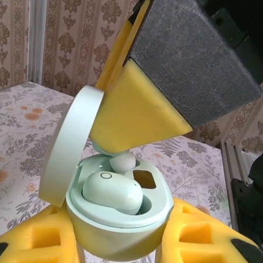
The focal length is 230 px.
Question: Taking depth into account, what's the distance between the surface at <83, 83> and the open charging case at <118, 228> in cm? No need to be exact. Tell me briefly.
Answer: roughly 80 cm

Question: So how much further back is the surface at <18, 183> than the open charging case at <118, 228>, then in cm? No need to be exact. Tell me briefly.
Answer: 32 cm more distance.

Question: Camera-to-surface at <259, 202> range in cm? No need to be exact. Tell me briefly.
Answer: Estimated at 46 cm.

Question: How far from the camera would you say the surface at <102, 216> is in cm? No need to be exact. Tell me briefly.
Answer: Roughly 7 cm from the viewpoint.

